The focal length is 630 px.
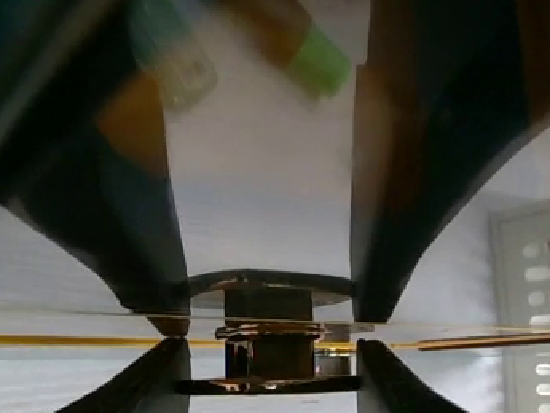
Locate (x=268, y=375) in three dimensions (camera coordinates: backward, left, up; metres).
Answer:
(-0.134, 0.001, -0.037)

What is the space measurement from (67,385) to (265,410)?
8.9cm

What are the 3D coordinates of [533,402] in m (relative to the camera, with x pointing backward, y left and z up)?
(-0.363, -0.157, -0.119)

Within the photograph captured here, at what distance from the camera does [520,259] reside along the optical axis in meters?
0.387

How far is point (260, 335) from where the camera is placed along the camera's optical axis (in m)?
0.134

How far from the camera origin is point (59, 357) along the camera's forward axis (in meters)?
0.224

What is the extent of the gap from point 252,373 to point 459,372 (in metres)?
0.254

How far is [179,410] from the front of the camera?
13.4 cm

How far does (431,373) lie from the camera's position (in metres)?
0.339

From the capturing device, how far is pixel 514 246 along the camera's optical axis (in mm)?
392

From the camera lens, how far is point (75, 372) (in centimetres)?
22.6

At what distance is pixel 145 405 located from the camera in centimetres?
10.3

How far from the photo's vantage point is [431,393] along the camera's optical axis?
0.100 metres

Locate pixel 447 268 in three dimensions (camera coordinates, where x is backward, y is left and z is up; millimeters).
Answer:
(-372, -104, -38)

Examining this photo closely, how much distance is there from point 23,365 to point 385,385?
0.513 feet
